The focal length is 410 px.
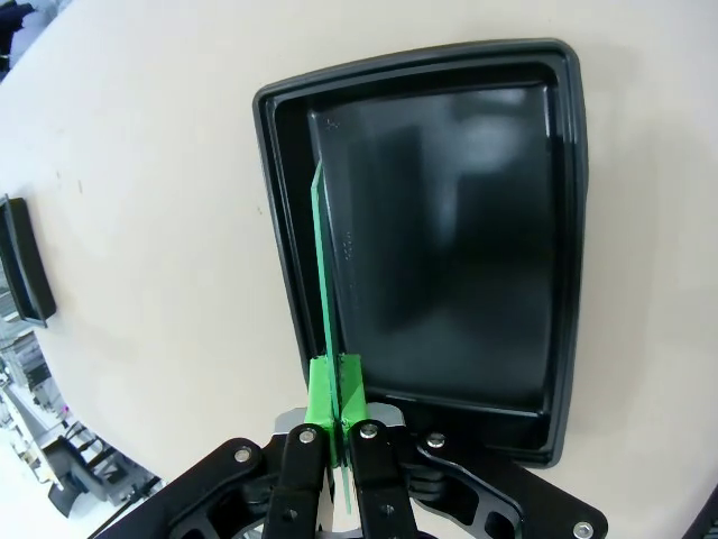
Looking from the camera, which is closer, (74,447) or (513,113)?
(513,113)

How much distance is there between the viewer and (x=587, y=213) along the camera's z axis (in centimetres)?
15.3

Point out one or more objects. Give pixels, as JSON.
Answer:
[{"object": "green BCB", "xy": [325, 270]}]

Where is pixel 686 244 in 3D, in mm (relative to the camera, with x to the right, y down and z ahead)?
(141, -15, 136)

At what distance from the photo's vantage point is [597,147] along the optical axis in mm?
142

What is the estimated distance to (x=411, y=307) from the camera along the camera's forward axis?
0.677 feet

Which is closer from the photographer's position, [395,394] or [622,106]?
[622,106]

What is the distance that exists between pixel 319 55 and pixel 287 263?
104mm

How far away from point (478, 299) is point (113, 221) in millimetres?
296

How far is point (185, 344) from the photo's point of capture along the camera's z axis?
0.311 meters

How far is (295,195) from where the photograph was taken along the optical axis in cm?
18.7

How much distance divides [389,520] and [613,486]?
20.1 cm

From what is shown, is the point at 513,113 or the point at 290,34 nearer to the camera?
the point at 513,113

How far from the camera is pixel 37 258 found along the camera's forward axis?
412 millimetres

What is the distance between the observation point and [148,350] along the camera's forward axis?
1.141 feet

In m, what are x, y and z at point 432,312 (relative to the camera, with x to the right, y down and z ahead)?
(0.036, 0.017, 0.202)

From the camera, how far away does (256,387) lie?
0.289m

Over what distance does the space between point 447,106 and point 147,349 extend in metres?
0.334
